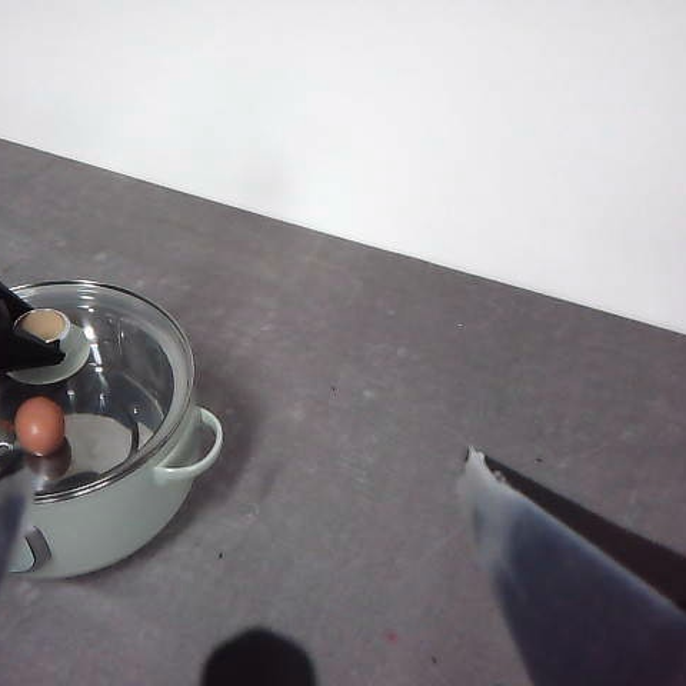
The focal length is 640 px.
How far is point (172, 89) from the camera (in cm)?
87.9
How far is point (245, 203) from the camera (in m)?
0.96
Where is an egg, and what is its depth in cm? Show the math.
Pixel: (39, 418)
Edges: (39, 396), (39, 455)
Apparent size = 455 - 396 = 59 px
True size ≈ 4.9 cm
Depth = focal length · true size / apparent size = 640 · 4.9 / 59 = 53.2 cm
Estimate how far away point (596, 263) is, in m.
0.81
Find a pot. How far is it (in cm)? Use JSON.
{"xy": [125, 470], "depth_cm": 47.7}
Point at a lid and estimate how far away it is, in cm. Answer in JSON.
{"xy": [125, 403], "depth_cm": 63.3}
